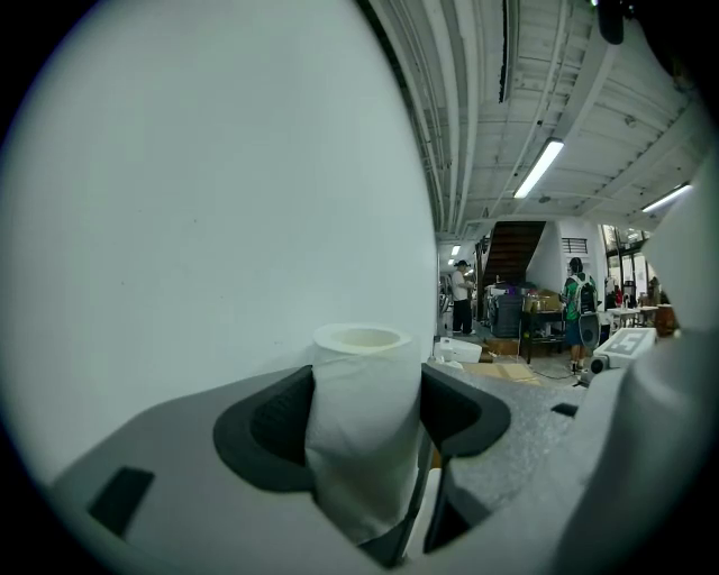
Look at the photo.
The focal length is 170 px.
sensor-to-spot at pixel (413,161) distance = 86.9 centimeters
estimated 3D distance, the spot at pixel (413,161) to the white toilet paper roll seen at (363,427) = 119.4 centimeters
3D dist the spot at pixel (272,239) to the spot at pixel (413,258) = 61.0 centimeters
